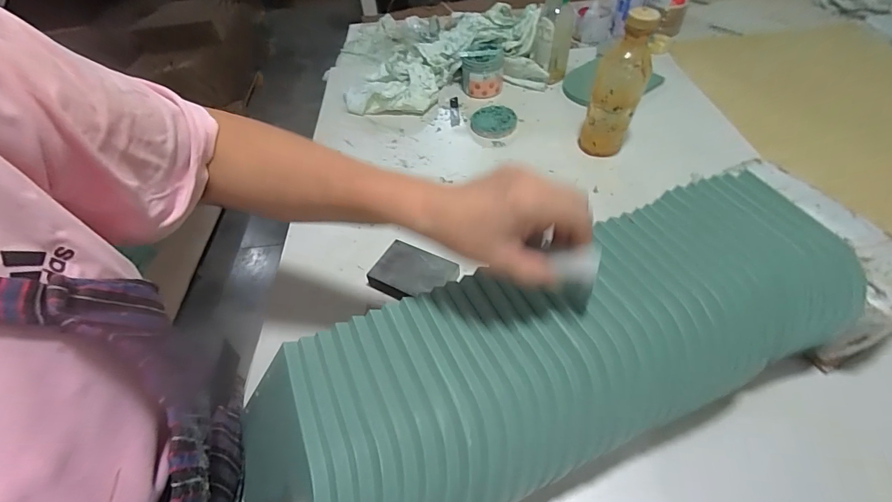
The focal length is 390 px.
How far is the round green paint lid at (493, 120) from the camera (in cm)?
71.7
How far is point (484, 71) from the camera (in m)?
0.739
